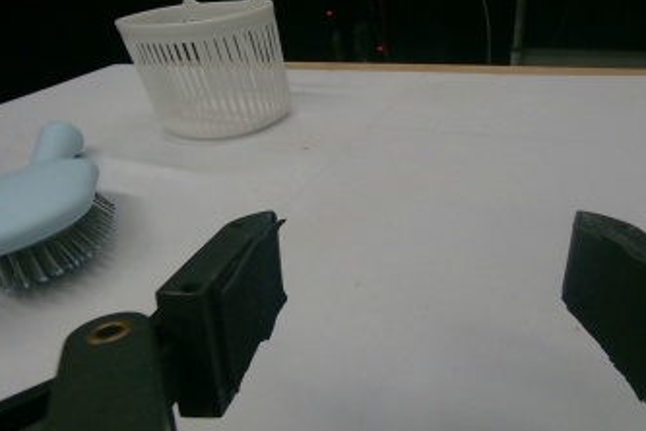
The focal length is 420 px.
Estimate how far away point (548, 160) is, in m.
0.280
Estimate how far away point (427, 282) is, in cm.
19.8
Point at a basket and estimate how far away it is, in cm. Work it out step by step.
Pixel: (210, 74)
Edges: (141, 79), (282, 51)
Span in pixels = √((282 − 141)² + (79 − 51)²) = 144 px
Physical span ≈ 11.7 cm
Distance from the camera = focal length × physical span ÷ span in pixels = 420 × 11.7 ÷ 144 = 34.1 cm
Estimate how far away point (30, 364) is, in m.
0.180
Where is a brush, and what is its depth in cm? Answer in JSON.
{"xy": [37, 222], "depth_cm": 19.3}
